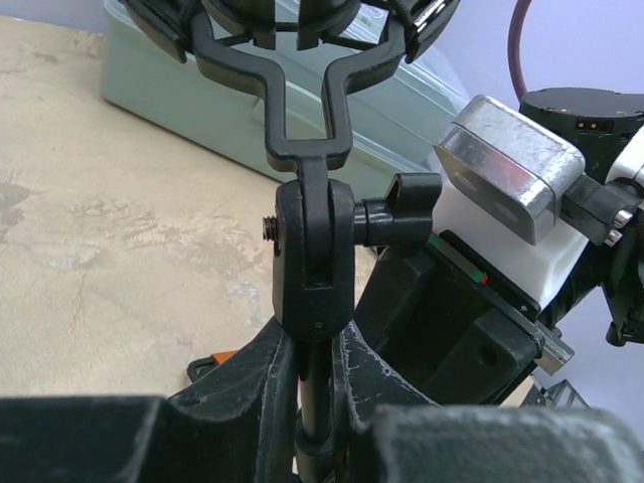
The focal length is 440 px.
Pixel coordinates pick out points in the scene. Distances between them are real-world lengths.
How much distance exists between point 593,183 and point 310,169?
0.329ft

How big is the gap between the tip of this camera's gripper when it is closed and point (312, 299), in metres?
0.052

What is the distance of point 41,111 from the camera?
1.456 ft

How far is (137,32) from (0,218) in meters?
0.218

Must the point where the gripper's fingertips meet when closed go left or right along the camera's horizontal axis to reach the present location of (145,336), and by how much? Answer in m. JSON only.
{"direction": "left", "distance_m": 0.139}

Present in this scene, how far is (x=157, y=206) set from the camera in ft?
1.459

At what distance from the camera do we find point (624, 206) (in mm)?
139

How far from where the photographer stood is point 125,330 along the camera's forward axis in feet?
1.134

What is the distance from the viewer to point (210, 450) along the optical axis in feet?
0.130

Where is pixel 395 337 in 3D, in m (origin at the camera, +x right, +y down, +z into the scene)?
(0.032, 0.042, 0.186)

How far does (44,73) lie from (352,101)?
13.33 inches

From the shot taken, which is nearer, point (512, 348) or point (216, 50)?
point (216, 50)

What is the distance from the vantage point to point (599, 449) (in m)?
0.031

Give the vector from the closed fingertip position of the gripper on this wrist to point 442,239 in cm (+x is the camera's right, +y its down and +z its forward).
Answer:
(5.1, -2.6, 3.0)

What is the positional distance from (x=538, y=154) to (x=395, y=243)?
68mm

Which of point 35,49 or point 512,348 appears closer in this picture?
point 512,348

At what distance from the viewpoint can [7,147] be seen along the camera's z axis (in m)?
0.396

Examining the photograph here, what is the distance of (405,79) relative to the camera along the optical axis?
48.9 cm

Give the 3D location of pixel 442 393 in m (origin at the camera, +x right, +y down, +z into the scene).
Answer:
(0.048, 0.061, 0.171)

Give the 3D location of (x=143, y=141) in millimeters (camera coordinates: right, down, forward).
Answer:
(-200, -112, 494)

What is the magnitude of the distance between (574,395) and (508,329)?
0.600 m

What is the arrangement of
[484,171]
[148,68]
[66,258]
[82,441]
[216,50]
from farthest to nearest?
[148,68] → [66,258] → [484,171] → [216,50] → [82,441]

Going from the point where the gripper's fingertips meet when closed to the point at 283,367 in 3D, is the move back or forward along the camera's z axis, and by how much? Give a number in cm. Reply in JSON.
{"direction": "back", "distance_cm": 5.7}

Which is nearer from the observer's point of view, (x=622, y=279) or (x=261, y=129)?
(x=622, y=279)

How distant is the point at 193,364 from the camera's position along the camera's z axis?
344mm

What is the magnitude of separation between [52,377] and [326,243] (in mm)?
291

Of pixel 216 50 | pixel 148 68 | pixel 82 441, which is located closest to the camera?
pixel 82 441
